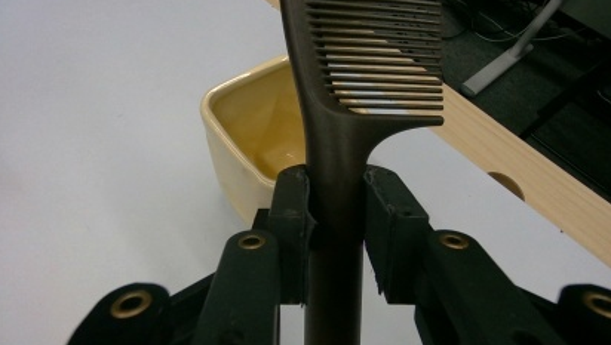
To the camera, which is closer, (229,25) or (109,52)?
(109,52)

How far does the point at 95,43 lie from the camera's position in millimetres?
347

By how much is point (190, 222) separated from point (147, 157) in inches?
2.99

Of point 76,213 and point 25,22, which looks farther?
point 25,22

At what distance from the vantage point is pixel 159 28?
1.209 ft

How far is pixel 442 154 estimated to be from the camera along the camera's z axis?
12.42 inches

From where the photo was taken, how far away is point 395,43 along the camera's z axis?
78 millimetres

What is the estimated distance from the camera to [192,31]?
371 millimetres

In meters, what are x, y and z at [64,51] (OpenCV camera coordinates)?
(-0.252, -0.127, 0.336)

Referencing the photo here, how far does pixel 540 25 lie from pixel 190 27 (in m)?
1.423

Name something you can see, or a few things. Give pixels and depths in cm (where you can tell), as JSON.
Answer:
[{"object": "dark brown comb", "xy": [343, 107]}, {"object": "cream square cup", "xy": [249, 135], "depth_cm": 24.9}]

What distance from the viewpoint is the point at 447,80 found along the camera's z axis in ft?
4.301

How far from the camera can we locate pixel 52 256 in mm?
236

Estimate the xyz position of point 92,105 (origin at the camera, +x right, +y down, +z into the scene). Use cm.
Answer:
(-20.3, -6.4, 30.6)

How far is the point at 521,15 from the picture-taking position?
5.029 ft

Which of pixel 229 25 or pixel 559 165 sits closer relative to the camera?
pixel 229 25

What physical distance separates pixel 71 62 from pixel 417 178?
365 mm

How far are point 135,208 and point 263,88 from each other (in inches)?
5.75
